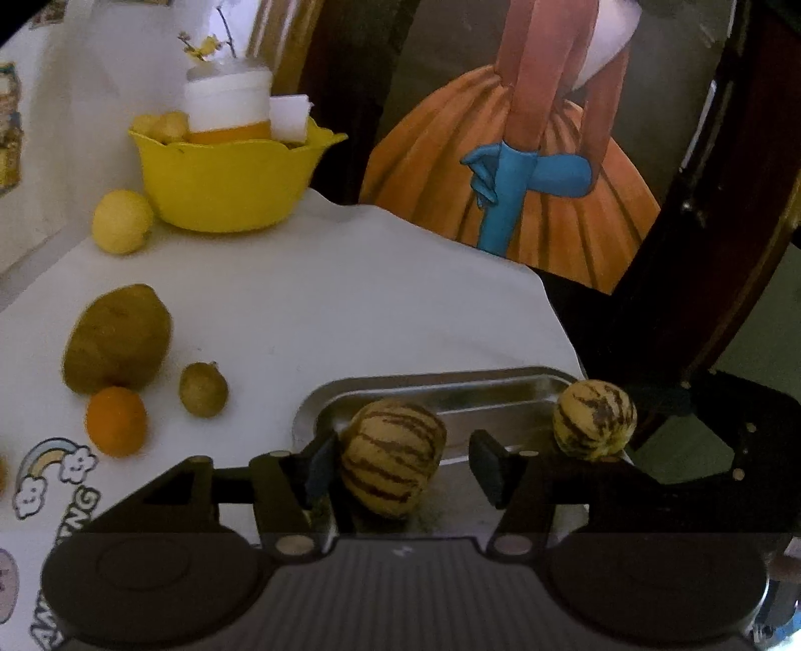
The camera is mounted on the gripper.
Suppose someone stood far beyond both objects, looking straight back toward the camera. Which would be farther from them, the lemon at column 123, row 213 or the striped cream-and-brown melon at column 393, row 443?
The striped cream-and-brown melon
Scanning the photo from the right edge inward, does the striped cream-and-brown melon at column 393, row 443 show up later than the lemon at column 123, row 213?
No
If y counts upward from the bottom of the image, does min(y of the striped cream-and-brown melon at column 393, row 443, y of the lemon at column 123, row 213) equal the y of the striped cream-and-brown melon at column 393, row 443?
Yes
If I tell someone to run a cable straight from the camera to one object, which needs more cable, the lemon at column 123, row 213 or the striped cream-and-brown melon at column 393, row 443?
The lemon
